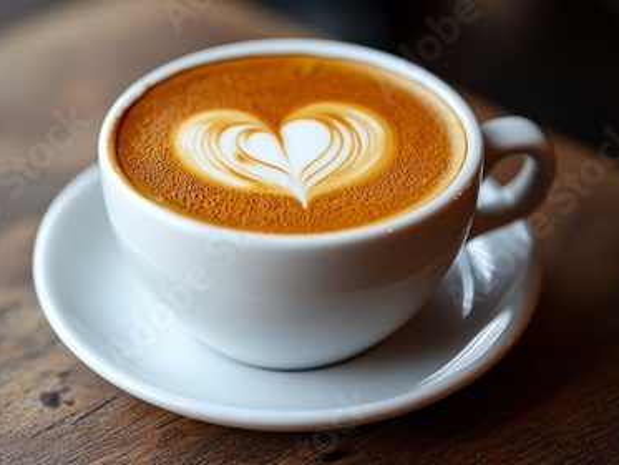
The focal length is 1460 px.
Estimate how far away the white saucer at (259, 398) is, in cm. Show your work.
Edges: (32, 258), (527, 325)
Actual size ~ 12.7 cm
Size in pixels = sqrt((527 - 32)**2 + (325 - 258)**2) = 500 px
Distance = focal length * actual size / size in pixels = 1460 * 12.7 / 500 = 37.1 cm
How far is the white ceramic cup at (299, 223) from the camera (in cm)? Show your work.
Edges: (101, 180), (553, 180)
Actual size ~ 10.7 cm
Size in pixels = 553 - 101 = 452 px
Distance = focal length * actual size / size in pixels = 1460 * 10.7 / 452 = 34.6 cm
